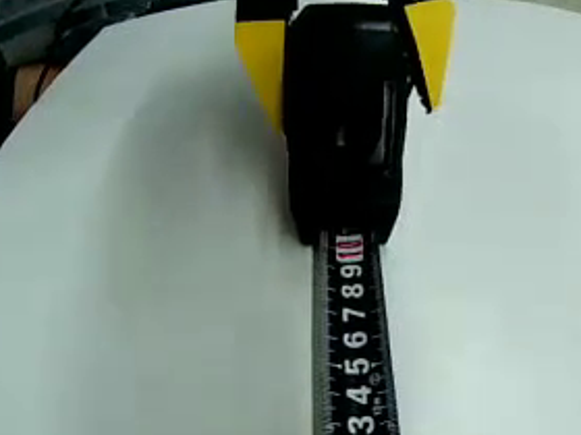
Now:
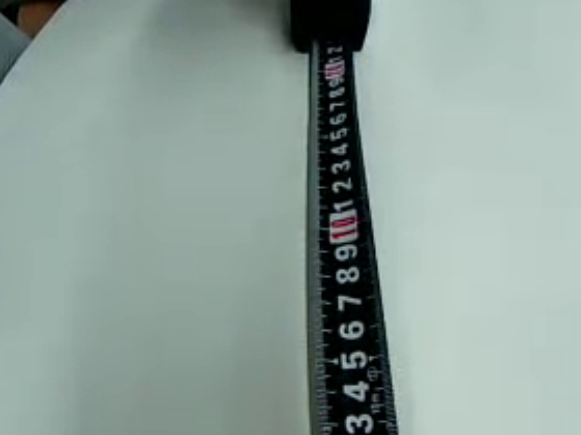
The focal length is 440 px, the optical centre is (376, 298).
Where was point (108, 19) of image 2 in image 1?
[75, 142]
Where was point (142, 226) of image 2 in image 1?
out of view
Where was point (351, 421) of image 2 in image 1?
moved
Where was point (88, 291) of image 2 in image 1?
out of view
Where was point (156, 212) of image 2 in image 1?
out of view
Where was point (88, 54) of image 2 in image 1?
[47, 198]
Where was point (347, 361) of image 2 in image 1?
moved
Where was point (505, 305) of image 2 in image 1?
out of view
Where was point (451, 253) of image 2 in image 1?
out of view
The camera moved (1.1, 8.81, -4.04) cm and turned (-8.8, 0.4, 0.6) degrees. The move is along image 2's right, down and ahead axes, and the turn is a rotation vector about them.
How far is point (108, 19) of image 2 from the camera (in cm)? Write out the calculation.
Match in image 1: (75, 142)
Lens distortion: too large to triangulate
Depth ≈ 25.0 cm
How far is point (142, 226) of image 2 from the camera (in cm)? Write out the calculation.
Match in image 1: out of view, so can't triangulate
Depth ≈ 16.7 cm
